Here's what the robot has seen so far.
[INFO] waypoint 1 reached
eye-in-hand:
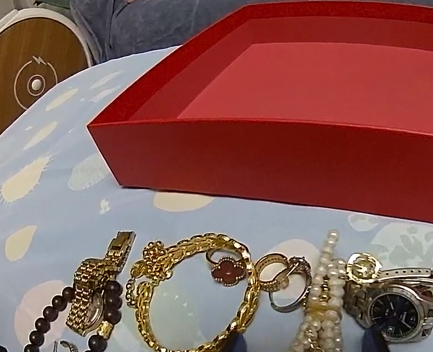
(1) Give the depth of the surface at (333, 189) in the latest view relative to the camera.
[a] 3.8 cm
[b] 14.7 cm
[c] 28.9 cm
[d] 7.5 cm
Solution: [b]
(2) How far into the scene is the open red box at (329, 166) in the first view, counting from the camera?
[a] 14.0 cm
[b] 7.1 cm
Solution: [a]
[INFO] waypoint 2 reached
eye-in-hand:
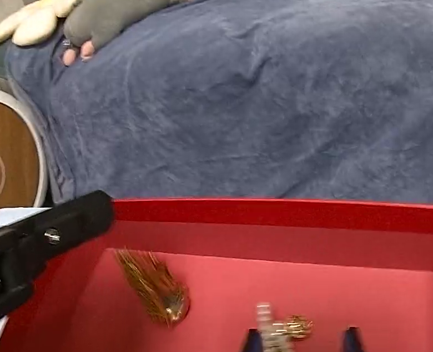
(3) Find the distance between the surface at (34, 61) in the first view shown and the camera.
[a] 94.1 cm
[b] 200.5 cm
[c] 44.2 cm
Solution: [a]
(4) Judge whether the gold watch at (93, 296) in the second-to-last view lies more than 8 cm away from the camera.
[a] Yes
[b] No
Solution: [a]
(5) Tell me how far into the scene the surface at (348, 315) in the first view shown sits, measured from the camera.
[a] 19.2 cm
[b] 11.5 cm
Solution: [b]
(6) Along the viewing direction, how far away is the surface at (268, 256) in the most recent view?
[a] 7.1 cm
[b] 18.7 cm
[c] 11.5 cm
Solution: [b]
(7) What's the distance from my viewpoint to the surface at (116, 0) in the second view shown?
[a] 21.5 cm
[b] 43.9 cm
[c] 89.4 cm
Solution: [c]
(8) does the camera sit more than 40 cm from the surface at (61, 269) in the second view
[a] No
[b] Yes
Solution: [a]
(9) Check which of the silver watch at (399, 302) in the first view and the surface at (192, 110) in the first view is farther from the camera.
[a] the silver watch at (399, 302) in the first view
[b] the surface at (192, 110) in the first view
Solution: [b]
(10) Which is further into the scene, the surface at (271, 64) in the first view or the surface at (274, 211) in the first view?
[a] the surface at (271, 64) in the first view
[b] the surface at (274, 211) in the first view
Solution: [a]
